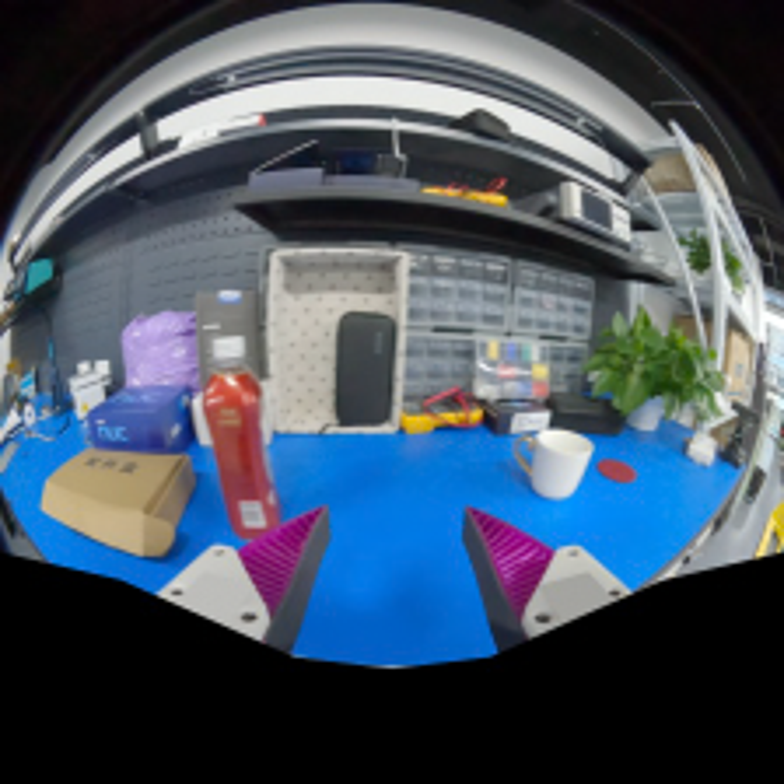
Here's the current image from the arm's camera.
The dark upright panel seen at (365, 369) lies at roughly 57 centimeters from the camera.
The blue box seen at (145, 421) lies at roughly 36 centimeters from the camera.
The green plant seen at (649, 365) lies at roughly 48 centimeters from the camera.
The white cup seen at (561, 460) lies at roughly 35 centimeters from the camera.
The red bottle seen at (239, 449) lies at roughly 26 centimeters from the camera.
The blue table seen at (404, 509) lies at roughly 38 centimeters from the camera.
